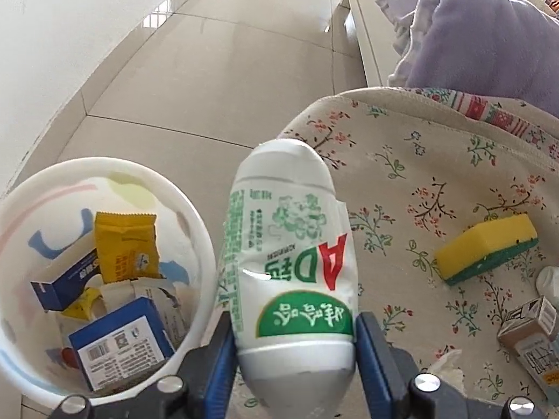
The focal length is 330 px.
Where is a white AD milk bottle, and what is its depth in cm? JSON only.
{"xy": [289, 266], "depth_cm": 11.1}
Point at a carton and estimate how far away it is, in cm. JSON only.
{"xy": [547, 358], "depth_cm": 21.0}
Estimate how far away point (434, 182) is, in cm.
28.8
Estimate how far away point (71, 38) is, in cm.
43.1
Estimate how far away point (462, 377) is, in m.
0.20
